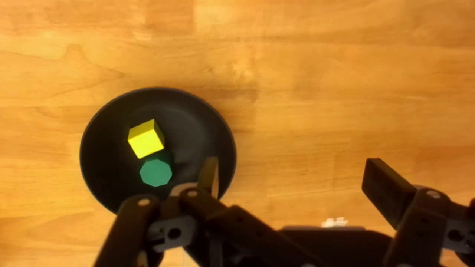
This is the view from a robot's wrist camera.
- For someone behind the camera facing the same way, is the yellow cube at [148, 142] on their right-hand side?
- No.
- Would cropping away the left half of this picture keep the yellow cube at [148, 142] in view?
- No.
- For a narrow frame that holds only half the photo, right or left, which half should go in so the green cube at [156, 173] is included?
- Left.
